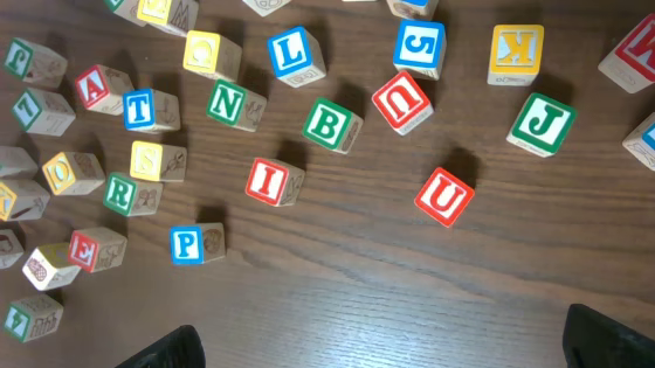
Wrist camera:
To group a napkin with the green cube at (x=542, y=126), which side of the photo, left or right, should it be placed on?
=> Right.
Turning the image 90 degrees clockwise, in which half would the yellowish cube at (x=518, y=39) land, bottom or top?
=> Bottom.
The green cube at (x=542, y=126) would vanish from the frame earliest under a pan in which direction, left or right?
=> Left.
